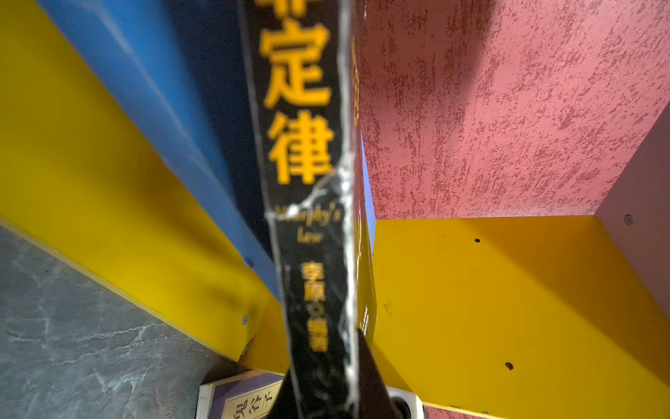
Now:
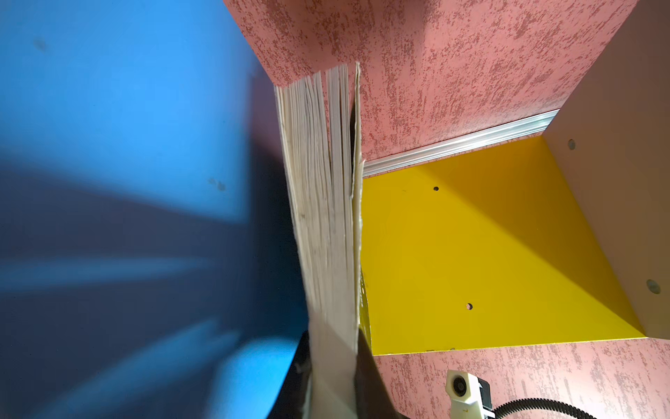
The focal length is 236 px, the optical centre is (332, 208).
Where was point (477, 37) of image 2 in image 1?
[522, 119]
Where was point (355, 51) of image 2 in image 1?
[414, 108]
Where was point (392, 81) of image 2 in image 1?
[440, 143]
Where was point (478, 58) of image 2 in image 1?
[523, 140]
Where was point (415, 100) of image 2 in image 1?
[458, 167]
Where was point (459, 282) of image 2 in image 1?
[491, 309]
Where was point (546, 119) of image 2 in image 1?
hidden
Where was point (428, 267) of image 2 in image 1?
[458, 288]
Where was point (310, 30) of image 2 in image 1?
[382, 84]
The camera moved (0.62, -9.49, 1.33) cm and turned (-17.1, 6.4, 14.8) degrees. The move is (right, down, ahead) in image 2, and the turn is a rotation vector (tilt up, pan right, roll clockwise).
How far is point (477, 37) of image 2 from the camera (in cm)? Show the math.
In image 1: (522, 119)
Lens distortion: small, but non-square pixels can throw off triangulation
Estimated depth ≈ 36.4 cm
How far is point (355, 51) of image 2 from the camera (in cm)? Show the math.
In image 1: (414, 108)
Lens distortion: small, but non-square pixels can throw off triangulation
Estimated depth ≈ 35.8 cm
